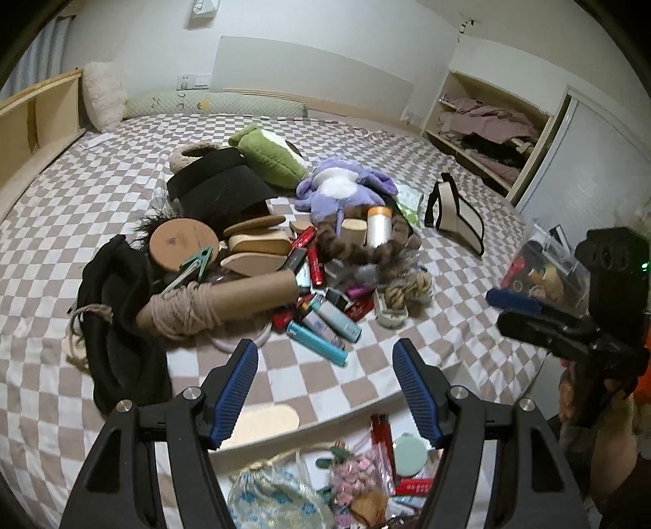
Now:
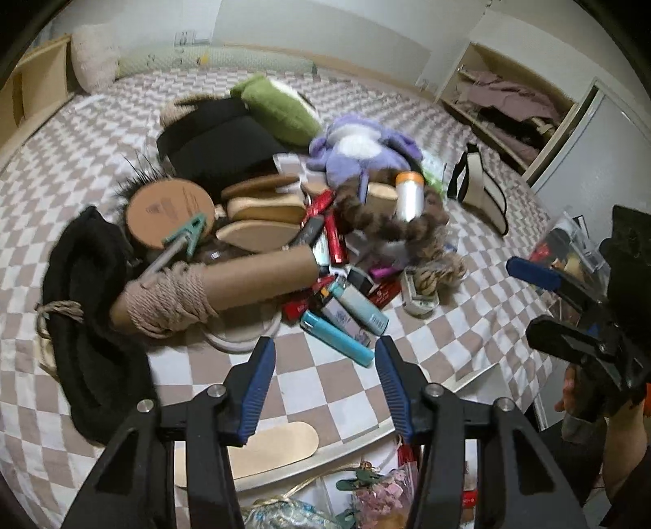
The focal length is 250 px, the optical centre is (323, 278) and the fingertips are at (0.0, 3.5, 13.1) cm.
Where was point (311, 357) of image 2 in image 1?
[295, 357]
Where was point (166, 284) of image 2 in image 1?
[182, 297]
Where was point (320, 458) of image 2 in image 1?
[298, 430]
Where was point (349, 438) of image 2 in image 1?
[325, 421]
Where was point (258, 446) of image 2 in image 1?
[250, 425]
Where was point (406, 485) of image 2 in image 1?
[377, 463]
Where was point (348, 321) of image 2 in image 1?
[324, 329]
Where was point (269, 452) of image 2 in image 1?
[258, 429]
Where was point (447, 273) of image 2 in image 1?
[412, 289]
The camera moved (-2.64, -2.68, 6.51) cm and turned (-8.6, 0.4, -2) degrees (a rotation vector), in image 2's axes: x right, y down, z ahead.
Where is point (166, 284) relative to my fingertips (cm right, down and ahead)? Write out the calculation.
In image 1: (182, 297)
Lens distortion: large, but it mostly cancels out here
Corrected for the turn = (182, 297) rotated by (8.6, -0.4, 2) degrees = (180, 254)
Parallax in y = 254 - 284 = -30 px
Pixels from centre = 254 - 278 = -24 px
Depth = (focal length · move down - pixels from centre · move ahead) / parallax = (250 · (-2.68) - (-24) · 6.51) / (-30) = (-670 - (-156.24)) / (-30) = -513.76 / (-30) = 17.1 cm
Right of the camera ≈ -12.5 cm
Down from the camera ≈ 0.5 cm
From the fingertips = (right, down, depth) - fingertips = (-12.5, 0.5, 17.1) - (0.0, 3.5, 13.1) = (-12.5, -3.0, 4.0) cm
Between the fingers? no
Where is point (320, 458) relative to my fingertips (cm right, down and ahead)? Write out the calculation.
In image 1: (298, 430)
Lens distortion: too large to triangulate
Estimated depth ≈ 15.1 cm
Right of the camera ≈ -0.2 cm
Down from the camera ≈ 13.4 cm
From the fingertips = (right, down, depth) - fingertips = (-0.2, 13.4, 15.1) - (0.0, 3.5, 13.1) = (-0.2, 9.9, 2.0) cm
Between the fingers? no
